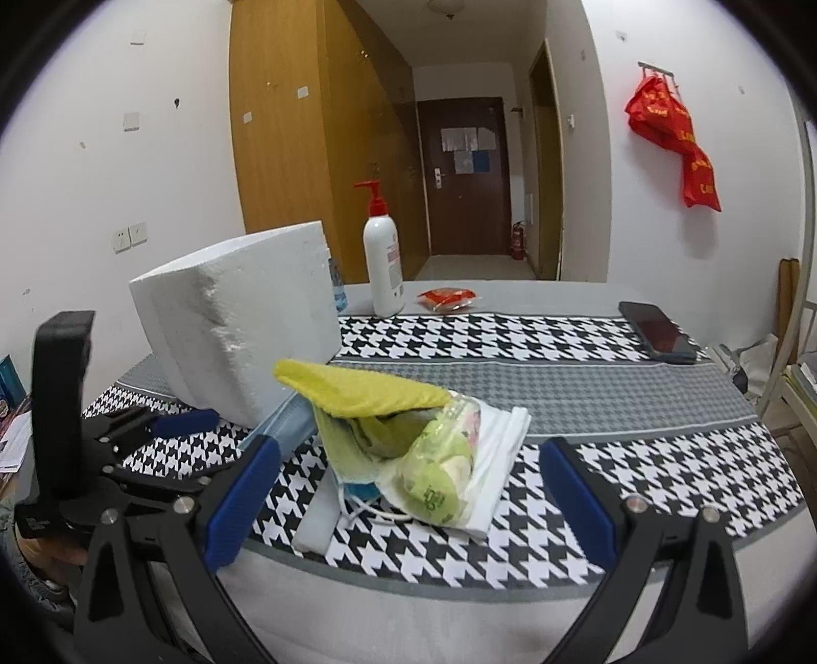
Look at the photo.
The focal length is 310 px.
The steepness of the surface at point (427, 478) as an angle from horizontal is 32°.
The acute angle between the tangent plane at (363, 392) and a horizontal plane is 37°.
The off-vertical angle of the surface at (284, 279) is 0°.
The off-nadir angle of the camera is 64°.
